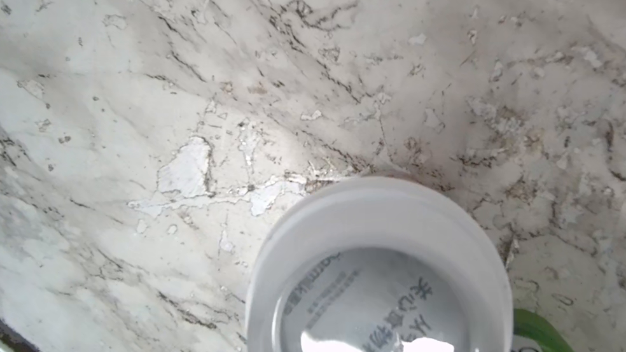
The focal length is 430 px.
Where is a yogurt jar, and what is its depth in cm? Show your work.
Position in the image: (380, 306)
Edges: (247, 326), (512, 318)
Span in the image = sqrt((512 - 247)^2 + (326 - 318)^2) = 265 px
True span ≈ 6.6 cm
Distance = focal length * true span / span in the image = 430 * 6.6 / 265 = 10.7 cm
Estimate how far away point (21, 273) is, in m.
0.20
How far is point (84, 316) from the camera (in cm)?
20.5
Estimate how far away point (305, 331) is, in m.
0.12
